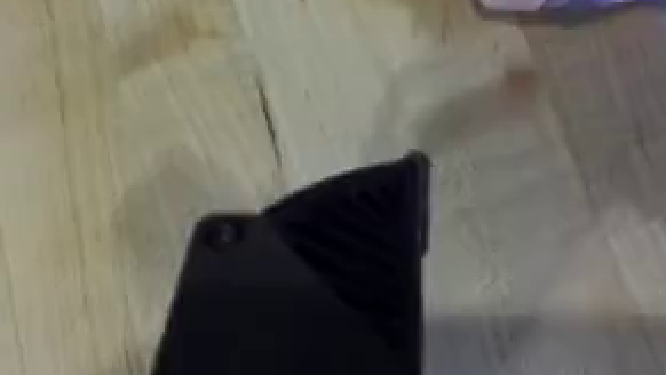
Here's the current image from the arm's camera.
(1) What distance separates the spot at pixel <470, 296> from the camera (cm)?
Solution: The camera is 26 centimeters from the spot at pixel <470, 296>.
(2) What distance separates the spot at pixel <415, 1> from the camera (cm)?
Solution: The camera is 28 centimeters from the spot at pixel <415, 1>.
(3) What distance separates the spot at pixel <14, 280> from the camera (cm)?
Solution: The camera is 28 centimeters from the spot at pixel <14, 280>.
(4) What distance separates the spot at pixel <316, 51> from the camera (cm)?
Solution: The camera is 28 centimeters from the spot at pixel <316, 51>.
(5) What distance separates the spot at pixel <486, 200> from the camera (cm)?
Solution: The camera is 26 centimeters from the spot at pixel <486, 200>.
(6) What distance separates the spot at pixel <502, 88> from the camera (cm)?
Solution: The camera is 27 centimeters from the spot at pixel <502, 88>.
